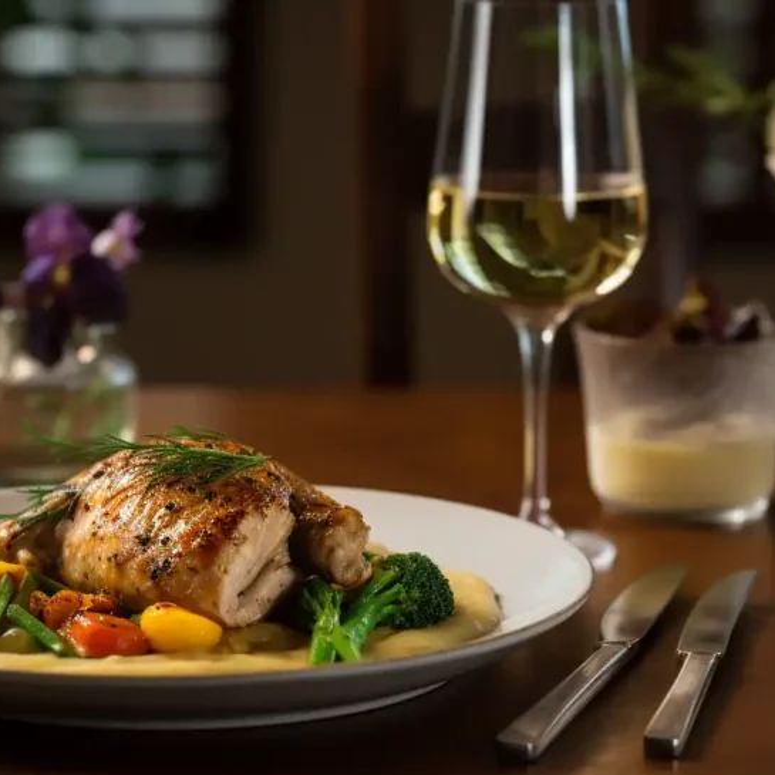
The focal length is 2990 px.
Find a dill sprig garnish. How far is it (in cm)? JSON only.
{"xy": [169, 454], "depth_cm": 102.7}
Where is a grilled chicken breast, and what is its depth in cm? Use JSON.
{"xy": [191, 538], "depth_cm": 97.7}
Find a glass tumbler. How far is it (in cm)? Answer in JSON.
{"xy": [686, 424], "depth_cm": 123.7}
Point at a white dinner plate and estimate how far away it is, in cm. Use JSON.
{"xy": [175, 703], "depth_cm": 90.9}
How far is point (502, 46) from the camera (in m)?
1.155
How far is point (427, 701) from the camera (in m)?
0.965
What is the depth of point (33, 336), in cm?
128.0
